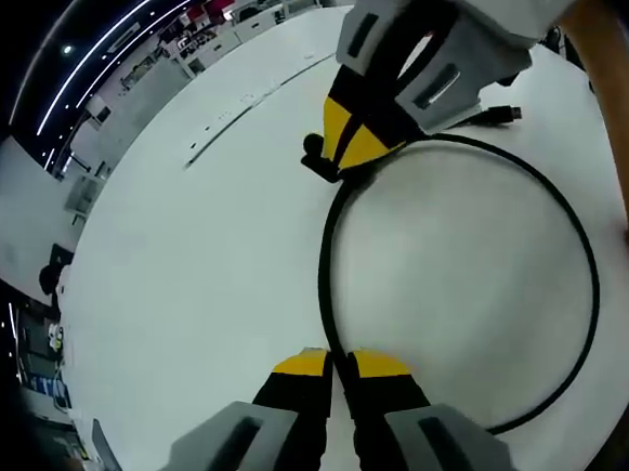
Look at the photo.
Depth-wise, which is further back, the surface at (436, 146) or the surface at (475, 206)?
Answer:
surface at (436, 146)
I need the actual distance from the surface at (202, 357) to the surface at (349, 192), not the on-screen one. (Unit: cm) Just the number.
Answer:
17.4
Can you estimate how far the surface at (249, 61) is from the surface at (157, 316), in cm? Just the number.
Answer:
55.2
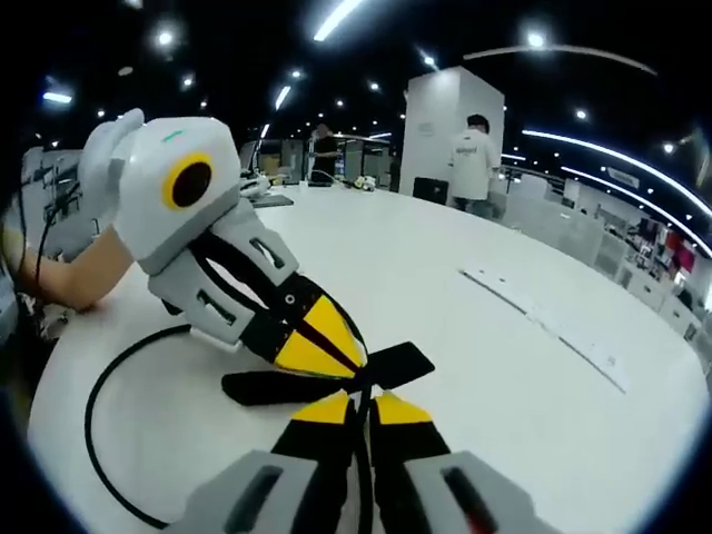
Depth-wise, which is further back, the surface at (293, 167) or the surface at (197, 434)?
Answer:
surface at (293, 167)
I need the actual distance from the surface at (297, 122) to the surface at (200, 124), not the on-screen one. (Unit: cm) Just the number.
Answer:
648.1
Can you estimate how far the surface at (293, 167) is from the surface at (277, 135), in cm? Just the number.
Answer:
104.6
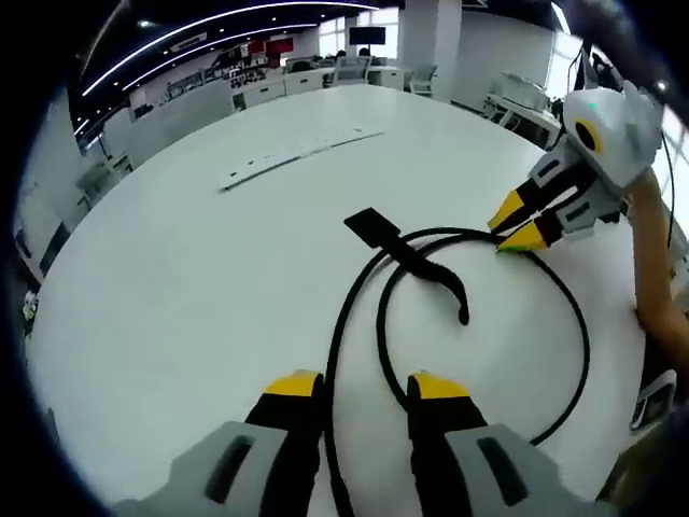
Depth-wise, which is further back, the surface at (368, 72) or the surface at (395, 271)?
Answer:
surface at (368, 72)
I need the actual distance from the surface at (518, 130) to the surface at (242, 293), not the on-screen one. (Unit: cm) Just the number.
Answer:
263.6
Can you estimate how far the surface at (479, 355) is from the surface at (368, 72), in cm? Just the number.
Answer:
319.3
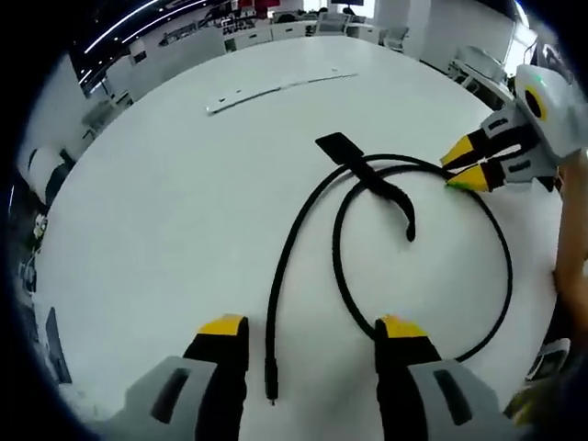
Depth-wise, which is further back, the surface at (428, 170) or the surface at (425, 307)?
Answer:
surface at (428, 170)
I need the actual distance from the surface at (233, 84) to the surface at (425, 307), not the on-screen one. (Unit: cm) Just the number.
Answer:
45.2
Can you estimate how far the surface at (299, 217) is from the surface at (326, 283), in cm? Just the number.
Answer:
5.3
